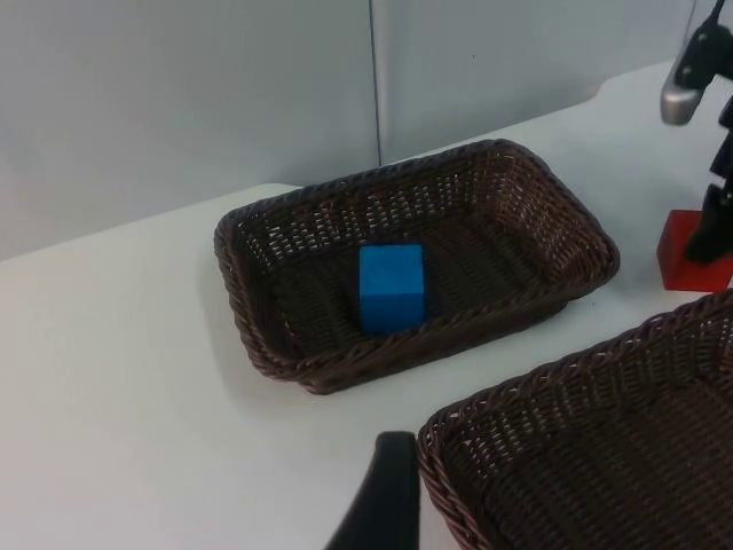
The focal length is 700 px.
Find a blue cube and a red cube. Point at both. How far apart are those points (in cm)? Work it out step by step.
Blue cube: pixel (392, 288), depth ≈ 52.8 cm
Red cube: pixel (684, 273), depth ≈ 58.6 cm
Gap in the image plane ≈ 24.3 cm
Depth gap = 58.6 - 52.8 = 5.8 cm
Distance = √(gap in the image plane² + depth gap²) = √(24.3² + 5.8²) = 25.0 cm
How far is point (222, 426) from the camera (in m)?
0.533
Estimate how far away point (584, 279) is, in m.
0.524
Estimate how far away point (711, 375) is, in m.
0.525
